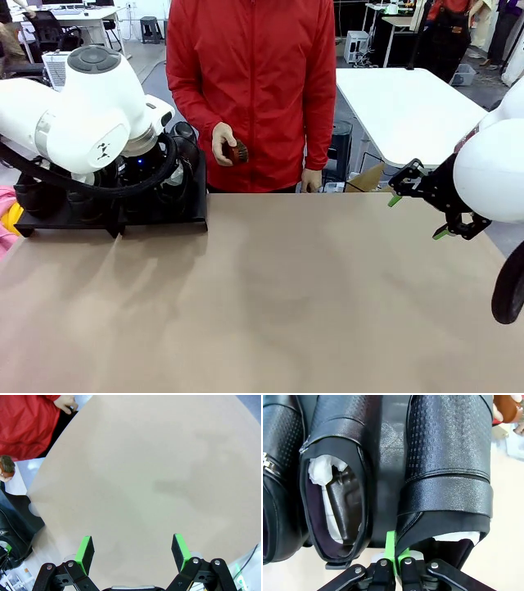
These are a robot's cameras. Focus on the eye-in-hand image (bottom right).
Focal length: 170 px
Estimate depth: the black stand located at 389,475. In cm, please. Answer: The camera is separated from the black stand located at 389,475 by 21.8 centimeters.
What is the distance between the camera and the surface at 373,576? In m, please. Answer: Measured from the camera, the surface at 373,576 is 0.089 meters away.
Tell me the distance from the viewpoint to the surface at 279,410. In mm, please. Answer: The camera sees the surface at 279,410 at a depth of 160 millimeters.
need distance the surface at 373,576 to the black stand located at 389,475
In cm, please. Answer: From the surface at 373,576 to the black stand located at 389,475 it is 14.8 centimeters.
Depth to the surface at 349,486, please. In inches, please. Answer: Measured from the camera, the surface at 349,486 is 6.7 inches away.
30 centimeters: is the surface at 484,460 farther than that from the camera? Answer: No.
